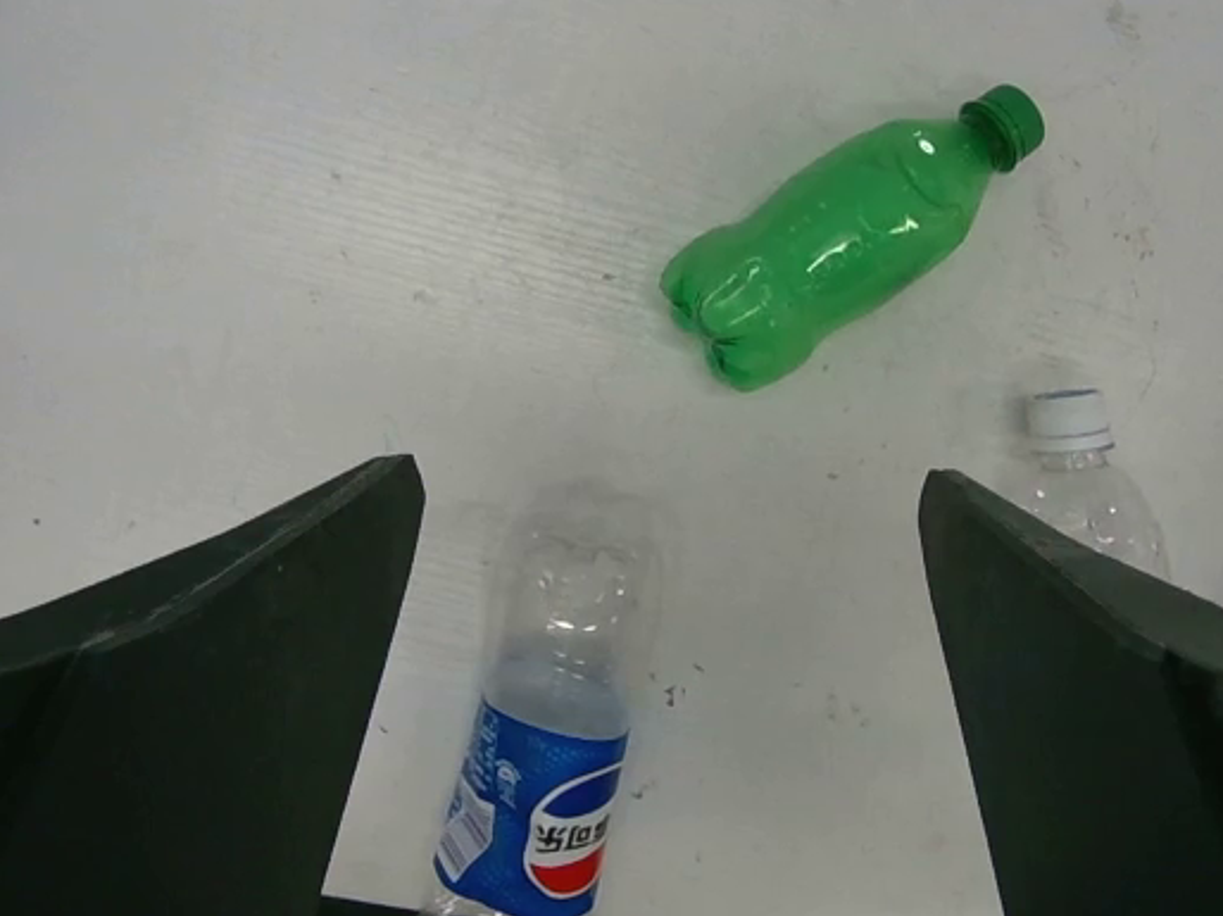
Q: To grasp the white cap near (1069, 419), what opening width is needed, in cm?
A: about 3.0cm
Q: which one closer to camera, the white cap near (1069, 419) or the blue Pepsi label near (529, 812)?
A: the blue Pepsi label
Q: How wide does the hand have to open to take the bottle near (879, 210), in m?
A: about 0.057m
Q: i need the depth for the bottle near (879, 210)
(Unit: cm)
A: about 33.5cm
